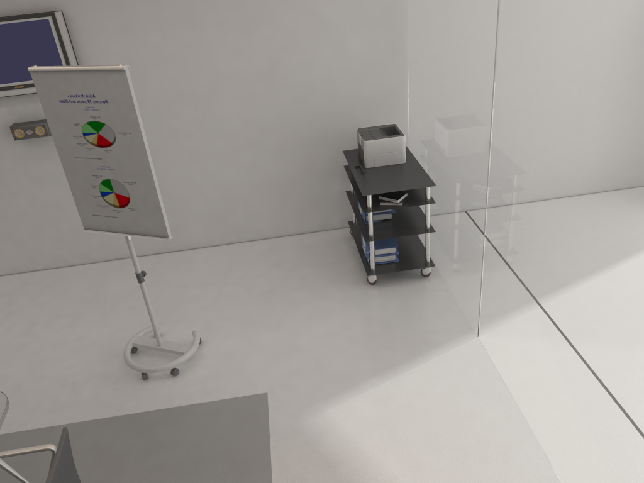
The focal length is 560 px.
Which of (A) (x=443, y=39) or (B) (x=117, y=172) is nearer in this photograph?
(B) (x=117, y=172)

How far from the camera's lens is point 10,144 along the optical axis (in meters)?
4.76

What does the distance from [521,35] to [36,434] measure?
3647 mm

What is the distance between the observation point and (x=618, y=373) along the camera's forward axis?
2247mm

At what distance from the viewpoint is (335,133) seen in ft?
16.6

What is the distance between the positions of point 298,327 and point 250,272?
3.11ft

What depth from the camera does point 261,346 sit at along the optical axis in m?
4.10

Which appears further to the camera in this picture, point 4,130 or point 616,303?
point 4,130

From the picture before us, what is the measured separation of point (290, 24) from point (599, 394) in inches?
140

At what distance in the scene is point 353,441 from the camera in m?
3.27

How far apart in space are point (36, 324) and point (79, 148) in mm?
1977

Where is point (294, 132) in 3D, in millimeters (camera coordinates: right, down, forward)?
(-246, -981, 5012)

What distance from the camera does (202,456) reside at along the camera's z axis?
327cm

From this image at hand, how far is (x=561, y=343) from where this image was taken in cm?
270

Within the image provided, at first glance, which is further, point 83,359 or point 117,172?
point 83,359

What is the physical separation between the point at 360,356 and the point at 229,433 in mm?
1036

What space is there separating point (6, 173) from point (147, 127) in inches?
51.4

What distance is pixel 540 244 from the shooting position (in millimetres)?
2780

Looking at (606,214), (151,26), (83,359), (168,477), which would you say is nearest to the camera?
(606,214)

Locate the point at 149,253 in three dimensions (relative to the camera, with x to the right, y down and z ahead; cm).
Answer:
(-168, 11, 542)

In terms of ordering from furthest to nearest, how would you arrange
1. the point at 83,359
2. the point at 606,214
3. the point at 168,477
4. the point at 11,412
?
the point at 83,359 > the point at 11,412 > the point at 168,477 > the point at 606,214

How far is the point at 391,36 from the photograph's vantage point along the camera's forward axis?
15.5ft

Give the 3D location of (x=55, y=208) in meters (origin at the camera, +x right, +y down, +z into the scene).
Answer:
(-2.43, -0.30, 5.08)
